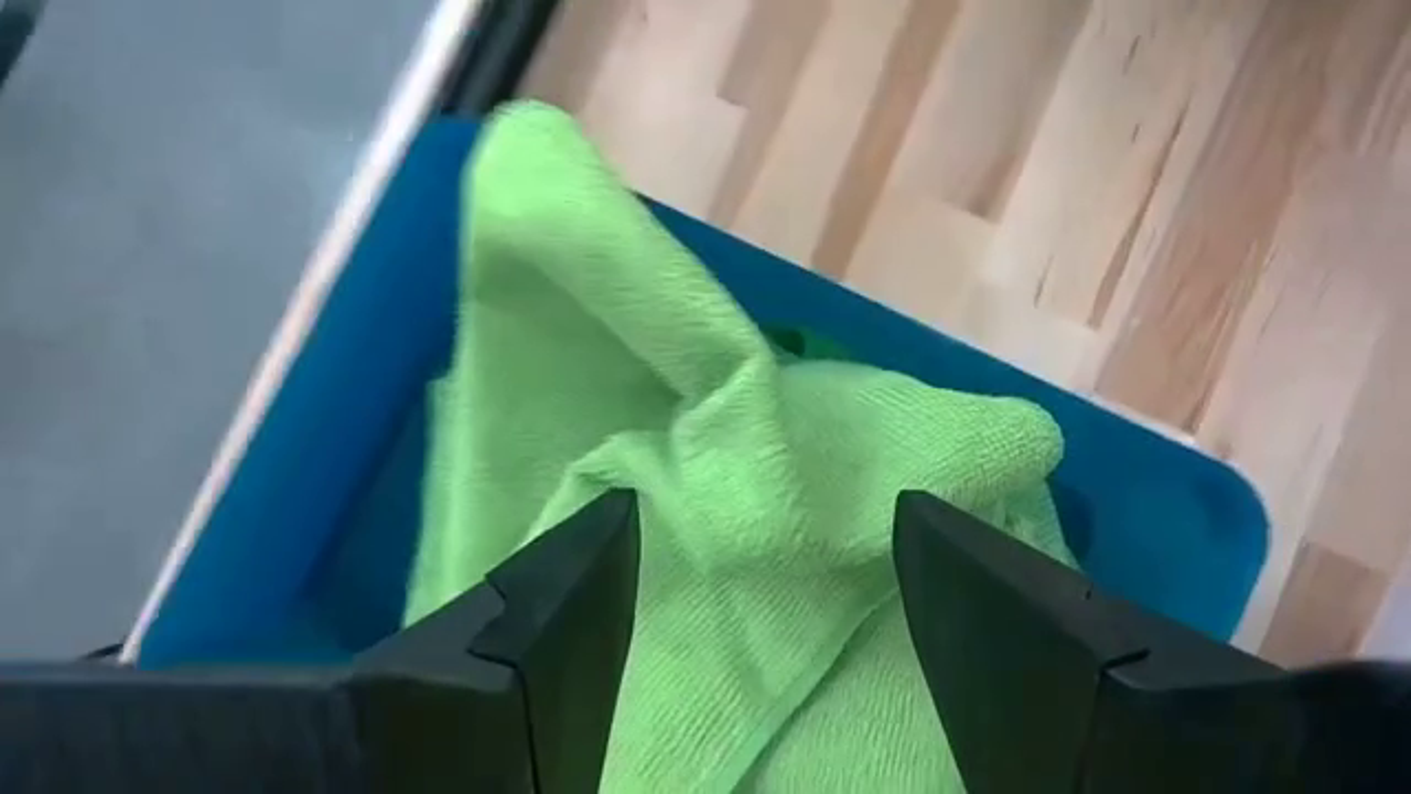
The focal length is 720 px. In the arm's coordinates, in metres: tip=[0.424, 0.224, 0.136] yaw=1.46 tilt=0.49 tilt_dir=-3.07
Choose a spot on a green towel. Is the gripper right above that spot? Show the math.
Green towel: pixel (728, 506)
Going straight down, the gripper lands at: (777, 522)
Error right in the image ≈ -0.009 m
Error up in the image ≈ 0.003 m
Image right, in the arm's axes = (cos(yaw), sin(yaw)) = (cos(1.46), sin(1.46)) = (0.111, 0.994)
Image up, in the arm's axes = (-sin(yaw), cos(yaw)) = (-0.994, 0.111)
Move = error right × image right + error up × image up = -0.009 × (0.111, 0.994) + 0.003 × (-0.994, 0.111) = (-0.004, -0.009) m
Goal = tip + move = (0.424, 0.224) + (-0.004, -0.009) = (0.420, 0.215) m
Length of the move = √((-0.004)² + (-0.009)²) = 0.010 m
Lined up (within 0.02 m)? 0.010 < 0.02, so yes
